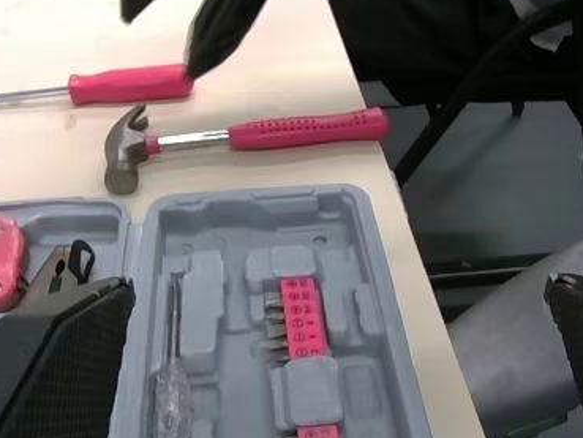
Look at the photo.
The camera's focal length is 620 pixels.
1. Which of pixel (199, 255) and pixel (229, 169) is at the greater distance from the camera?
pixel (229, 169)
2. How far does the camera sit from pixel (225, 132)? (in metres)
0.40
3. Farther one, pixel (105, 354) or pixel (139, 114)?
pixel (139, 114)
4. What's farther from the viewpoint: pixel (397, 222) or pixel (196, 375)?
pixel (397, 222)
